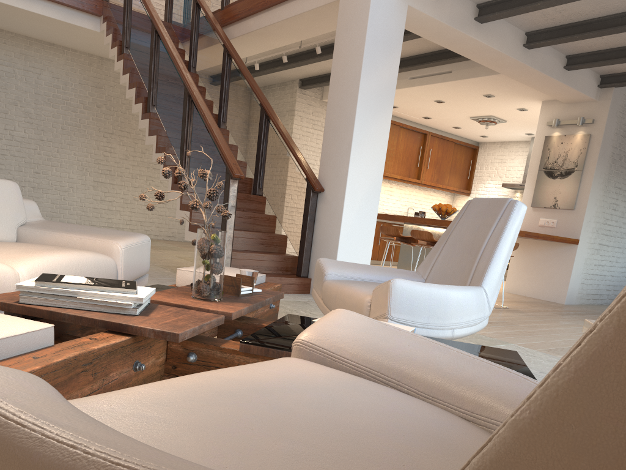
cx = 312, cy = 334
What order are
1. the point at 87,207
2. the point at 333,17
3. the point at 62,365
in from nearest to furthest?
the point at 62,365
the point at 333,17
the point at 87,207

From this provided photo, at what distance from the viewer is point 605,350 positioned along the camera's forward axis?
0.37 meters

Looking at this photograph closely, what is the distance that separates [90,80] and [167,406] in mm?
9487

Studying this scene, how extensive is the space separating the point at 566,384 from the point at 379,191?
16.5 ft

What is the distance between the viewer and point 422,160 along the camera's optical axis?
10.8m

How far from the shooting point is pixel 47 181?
28.3 ft

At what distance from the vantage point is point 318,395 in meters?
1.00

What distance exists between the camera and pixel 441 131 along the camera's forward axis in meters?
11.0

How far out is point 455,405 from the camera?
1040mm

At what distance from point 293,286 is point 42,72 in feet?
20.0

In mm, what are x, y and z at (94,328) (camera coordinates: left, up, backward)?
(884, 22, -2156)

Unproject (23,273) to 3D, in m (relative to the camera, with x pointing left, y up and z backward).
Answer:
(1.31, 0.27, -2.40)

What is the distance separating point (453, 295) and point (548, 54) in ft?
17.1

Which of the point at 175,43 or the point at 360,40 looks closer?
the point at 360,40

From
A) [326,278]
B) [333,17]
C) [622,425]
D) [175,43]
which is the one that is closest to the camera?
[622,425]

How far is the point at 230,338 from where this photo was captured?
212cm

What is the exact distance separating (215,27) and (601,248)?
6137 mm

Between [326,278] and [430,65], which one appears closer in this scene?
[326,278]

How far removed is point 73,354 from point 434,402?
0.89 m

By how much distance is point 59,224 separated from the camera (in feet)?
11.3

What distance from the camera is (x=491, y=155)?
1152 centimetres

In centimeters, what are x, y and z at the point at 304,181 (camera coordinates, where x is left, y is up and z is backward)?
(8, 153, -534)
